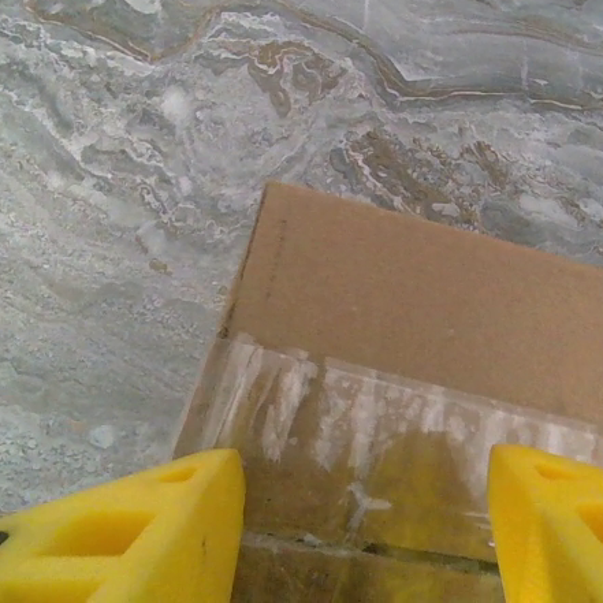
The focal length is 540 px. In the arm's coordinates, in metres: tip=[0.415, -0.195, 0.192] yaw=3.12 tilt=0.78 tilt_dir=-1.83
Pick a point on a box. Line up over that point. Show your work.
Box: pixel (391, 343)
Spot straight below the gripper: (359, 477)
Gap right in the picture ≈ 0.006 m
Gap up in the picture ≈ 0.024 m
Picture right, in the arm's axes = (cos(yaw), sin(yaw)) = (cos(3.12), sin(3.12)) = (-1.000, 0.022)
Picture up, in the arm's axes = (-sin(yaw), cos(yaw)) = (-0.022, -1.000)
Move = gap right · picture right + gap up · picture up = 0.006 · (-1.000, 0.022) + 0.024 · (-0.022, -1.000) = (-0.007, -0.024) m
New position = tip + move = (0.415, -0.195) + (-0.007, -0.024) = (0.408, -0.219) m
Distance to move = √((-0.007)² + (-0.024)²) = 0.025 m
Lined up already (within 0.02 m)? 0.025 ≥ 0.02, so no
